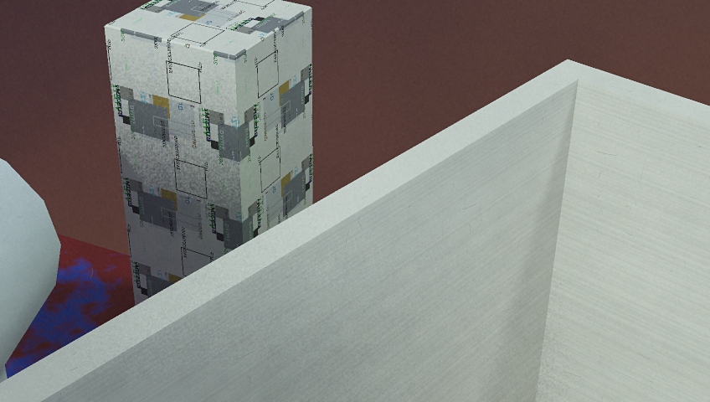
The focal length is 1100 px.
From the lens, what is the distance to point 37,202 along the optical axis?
44.3cm

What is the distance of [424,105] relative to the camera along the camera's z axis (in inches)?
100.43

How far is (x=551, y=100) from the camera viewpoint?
15.84 inches

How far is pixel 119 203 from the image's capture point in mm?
2168

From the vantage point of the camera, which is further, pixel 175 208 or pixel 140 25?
pixel 175 208

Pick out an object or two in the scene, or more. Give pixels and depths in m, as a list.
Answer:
- box (208, 128): 0.513 m

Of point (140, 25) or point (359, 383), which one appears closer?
point (359, 383)

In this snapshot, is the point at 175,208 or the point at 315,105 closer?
the point at 175,208

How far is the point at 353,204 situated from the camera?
0.334m

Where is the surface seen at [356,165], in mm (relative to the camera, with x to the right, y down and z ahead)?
(3, -75, 2310)

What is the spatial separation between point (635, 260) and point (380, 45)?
8.037ft

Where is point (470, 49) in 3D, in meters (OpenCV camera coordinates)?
(0.295, -0.387, 2.827)

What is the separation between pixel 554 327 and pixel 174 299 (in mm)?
224

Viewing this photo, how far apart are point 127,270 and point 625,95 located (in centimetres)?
37.7

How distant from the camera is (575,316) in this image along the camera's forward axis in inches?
18.12

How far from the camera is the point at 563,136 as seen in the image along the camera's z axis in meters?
0.421

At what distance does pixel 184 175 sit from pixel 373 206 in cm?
21.8

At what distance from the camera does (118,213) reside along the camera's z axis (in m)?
2.134
